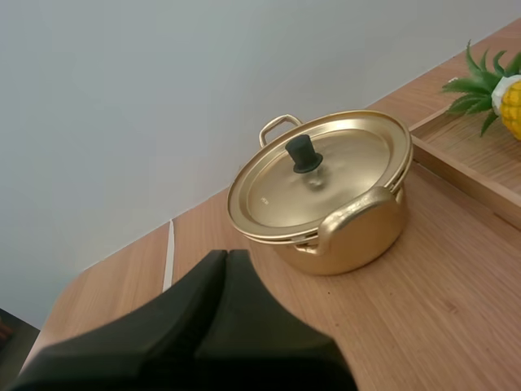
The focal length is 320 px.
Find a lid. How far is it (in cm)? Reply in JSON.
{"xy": [330, 159], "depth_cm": 26.9}
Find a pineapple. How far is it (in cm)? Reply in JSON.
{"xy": [494, 91], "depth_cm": 26.7}
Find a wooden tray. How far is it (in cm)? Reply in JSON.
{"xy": [482, 166], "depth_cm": 27.5}
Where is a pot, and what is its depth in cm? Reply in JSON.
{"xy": [319, 195], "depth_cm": 24.6}
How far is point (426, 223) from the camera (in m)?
0.27
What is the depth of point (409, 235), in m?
0.27
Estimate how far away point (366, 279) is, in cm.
25.5
